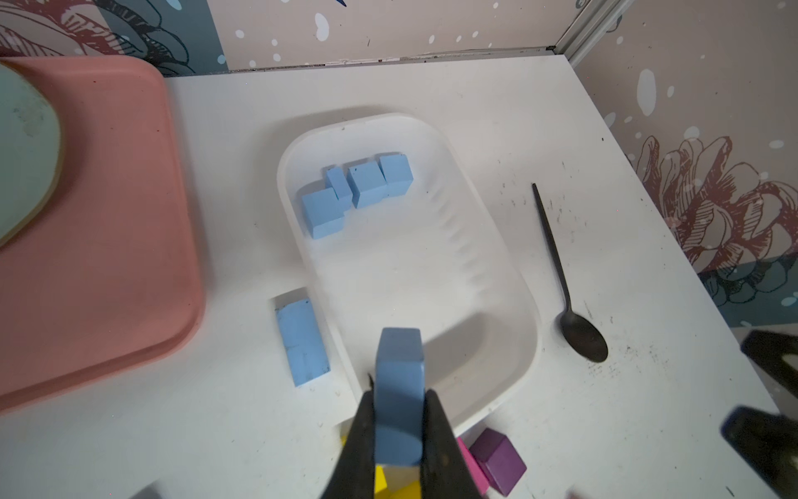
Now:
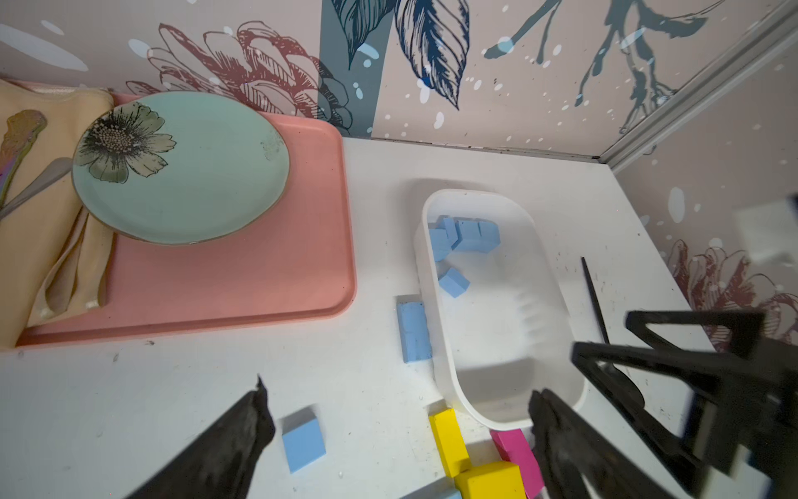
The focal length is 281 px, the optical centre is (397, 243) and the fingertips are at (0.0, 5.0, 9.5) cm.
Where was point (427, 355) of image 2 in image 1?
[322, 369]
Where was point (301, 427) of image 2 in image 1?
out of view
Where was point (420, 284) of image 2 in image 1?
[306, 273]
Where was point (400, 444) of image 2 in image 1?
[294, 492]
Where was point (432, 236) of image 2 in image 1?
[309, 205]
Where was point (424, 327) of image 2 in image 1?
[316, 331]
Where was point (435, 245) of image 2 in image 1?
[317, 214]
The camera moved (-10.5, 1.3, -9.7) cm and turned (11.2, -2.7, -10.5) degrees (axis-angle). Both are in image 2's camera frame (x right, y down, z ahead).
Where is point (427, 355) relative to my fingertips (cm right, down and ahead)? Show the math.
Match in image 1: (322, 369)
Lens distortion: small
With the camera's turn undone = (322, 369) rotated by (-11.2, 2.7, 10.5) degrees = (299, 422)
Shift in x = 299 - 427 = -128 px
Pixels from centre = 299 - 397 = -98 px
Depth = (focal length × move right - pixels from centre × move ahead) / shift = (281 × (-10.5) - (-98) × (-9.7)) / (-128) = (-2950.5 - 950.6) / (-128) = -3901.1 / (-128) = 30.5 cm
Right of the camera ≈ 3.3 cm
Down from the camera ≈ 11.4 cm
From the fingertips = (right, down, depth) - fingertips = (3.3, 11.4, 30.5) - (0.0, 5.0, 9.5) = (3.3, 6.4, 21.0) cm
Between the fingers? no
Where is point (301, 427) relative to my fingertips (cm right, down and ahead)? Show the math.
Match in image 1: out of view, so can't triangulate
Depth ≈ 24.3 cm
Right of the camera ≈ -8.3 cm
Down from the camera ≈ 14.9 cm
From the fingertips = (right, down, depth) - fingertips = (-8.3, 14.9, 24.3) - (0.0, 5.0, 9.5) = (-8.3, 9.9, 14.8) cm
Between the fingers? no
